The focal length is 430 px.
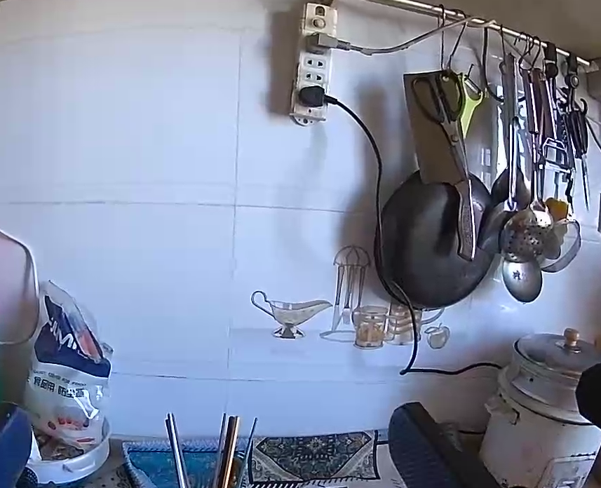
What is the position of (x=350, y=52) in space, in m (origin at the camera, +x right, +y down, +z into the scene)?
(0.095, -0.314, 0.663)

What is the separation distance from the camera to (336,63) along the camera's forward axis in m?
0.66

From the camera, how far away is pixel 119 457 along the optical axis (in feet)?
2.13

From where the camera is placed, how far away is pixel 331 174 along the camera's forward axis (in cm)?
68.3

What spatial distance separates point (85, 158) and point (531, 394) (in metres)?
0.82

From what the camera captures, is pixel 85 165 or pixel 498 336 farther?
pixel 498 336

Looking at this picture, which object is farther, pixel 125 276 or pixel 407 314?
pixel 407 314

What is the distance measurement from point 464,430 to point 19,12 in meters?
1.17

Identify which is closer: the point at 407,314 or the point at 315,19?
the point at 315,19

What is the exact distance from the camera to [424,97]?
624 millimetres

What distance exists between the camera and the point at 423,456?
0.10 metres

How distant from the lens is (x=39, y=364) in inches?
21.18

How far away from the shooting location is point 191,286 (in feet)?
2.19

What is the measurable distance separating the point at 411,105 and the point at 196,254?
1.353 ft

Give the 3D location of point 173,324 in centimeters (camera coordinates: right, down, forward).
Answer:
(-20.4, 13.0, 66.9)

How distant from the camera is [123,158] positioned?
2.043 feet

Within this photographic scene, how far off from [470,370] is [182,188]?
63.0 centimetres

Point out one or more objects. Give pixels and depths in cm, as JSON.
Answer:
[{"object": "white cooker", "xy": [545, 414], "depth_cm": 57.5}, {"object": "white bag", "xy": [68, 380], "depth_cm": 53.5}]
